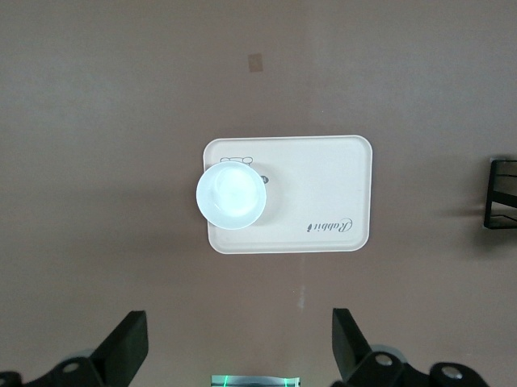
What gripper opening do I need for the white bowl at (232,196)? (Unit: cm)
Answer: I'd estimate 12.0 centimetres.
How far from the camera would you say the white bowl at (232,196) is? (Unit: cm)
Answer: The white bowl at (232,196) sits about 57.4 centimetres away.
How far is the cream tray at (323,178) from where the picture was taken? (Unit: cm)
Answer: About 58.2 centimetres from the camera.
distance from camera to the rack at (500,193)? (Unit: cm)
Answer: About 55.3 centimetres from the camera.
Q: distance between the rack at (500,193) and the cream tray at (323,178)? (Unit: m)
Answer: Around 0.314 metres.
